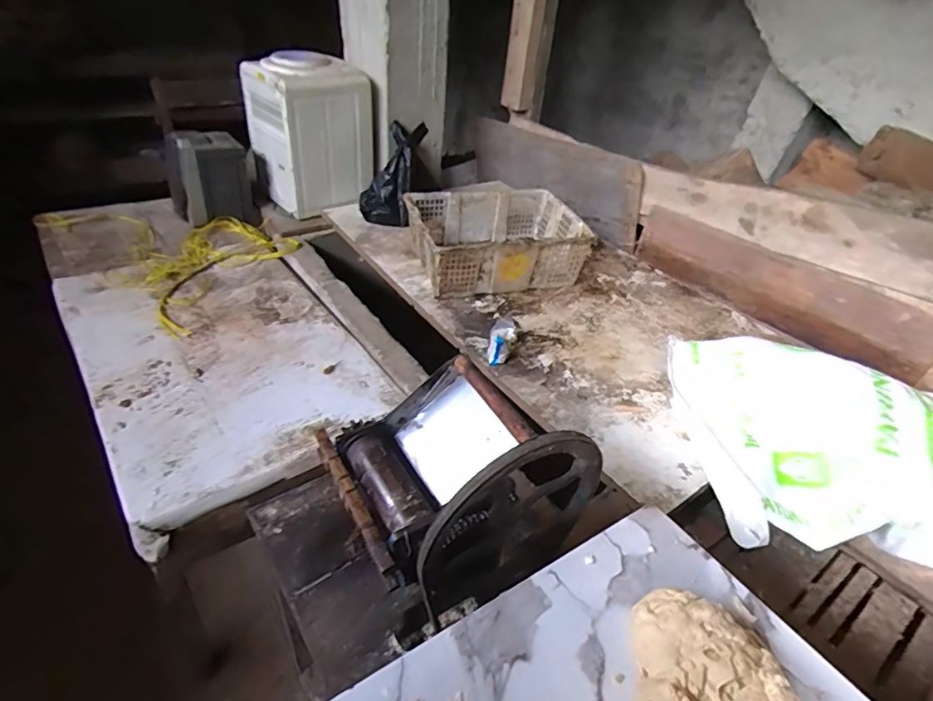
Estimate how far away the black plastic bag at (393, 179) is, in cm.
167.0
